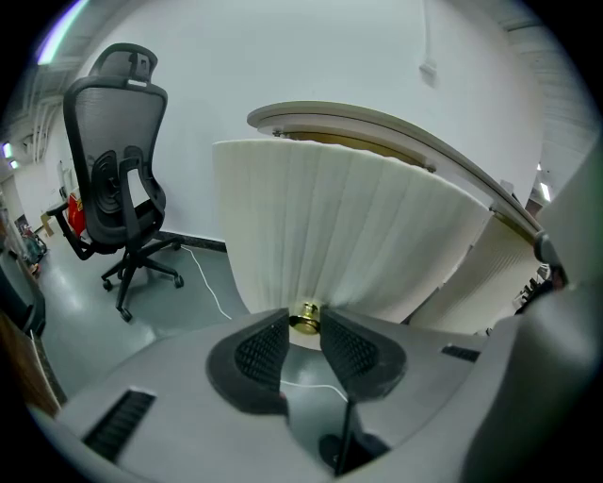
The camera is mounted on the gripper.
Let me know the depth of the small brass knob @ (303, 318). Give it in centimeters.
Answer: 9.9 cm.
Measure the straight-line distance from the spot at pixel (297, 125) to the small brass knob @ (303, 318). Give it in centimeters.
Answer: 23.8 cm.
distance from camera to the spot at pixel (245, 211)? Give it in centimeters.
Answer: 9.0 cm.
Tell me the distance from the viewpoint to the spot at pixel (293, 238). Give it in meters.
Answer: 0.085 m.
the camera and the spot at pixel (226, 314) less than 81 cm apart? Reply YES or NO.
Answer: YES.
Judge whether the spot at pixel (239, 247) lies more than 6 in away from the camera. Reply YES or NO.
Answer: NO.
